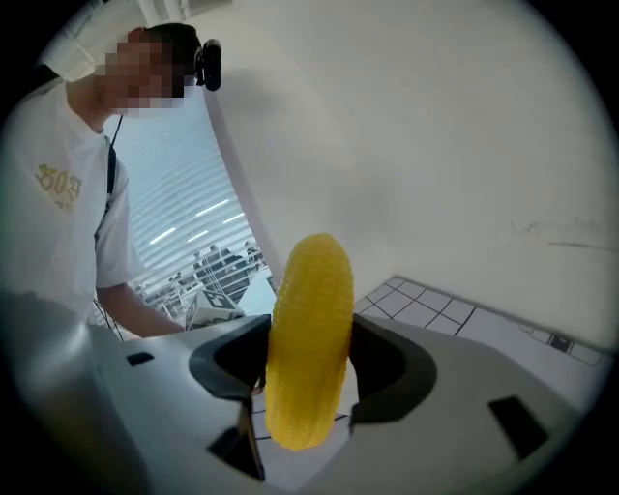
What's the depth of the yellow corn cob at (x=309, y=338) in this frame (centimeters)? 7.5 cm
Along the viewing direction, how far away is the spot at (x=261, y=176) (centimeters)? 30.8 cm
Work out how far the spot at (x=216, y=217) is from the camera's viewpoint. (Unit: centimeters) 35.9 cm
